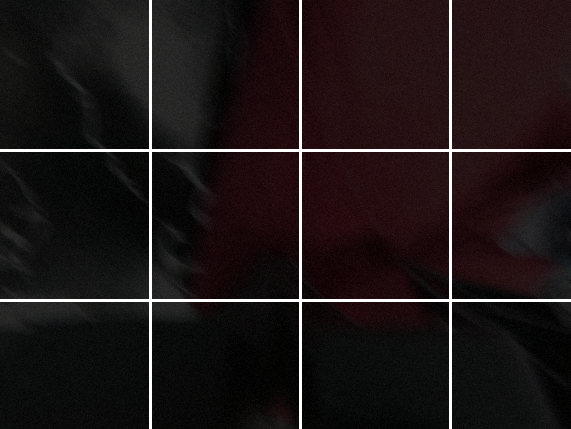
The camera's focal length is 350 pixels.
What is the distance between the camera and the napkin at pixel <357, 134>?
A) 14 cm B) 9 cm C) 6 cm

A

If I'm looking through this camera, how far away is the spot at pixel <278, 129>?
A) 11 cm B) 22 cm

A

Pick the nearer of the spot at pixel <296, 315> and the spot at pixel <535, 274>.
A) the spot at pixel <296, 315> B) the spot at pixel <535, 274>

A

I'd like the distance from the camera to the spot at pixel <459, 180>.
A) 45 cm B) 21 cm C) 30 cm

B

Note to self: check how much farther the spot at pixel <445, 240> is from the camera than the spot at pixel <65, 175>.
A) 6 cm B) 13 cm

B

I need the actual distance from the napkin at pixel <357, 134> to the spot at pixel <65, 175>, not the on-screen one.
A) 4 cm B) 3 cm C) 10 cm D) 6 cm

C

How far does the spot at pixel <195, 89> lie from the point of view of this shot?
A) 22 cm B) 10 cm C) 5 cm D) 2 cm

B

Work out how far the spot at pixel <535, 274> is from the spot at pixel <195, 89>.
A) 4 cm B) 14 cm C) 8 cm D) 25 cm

D

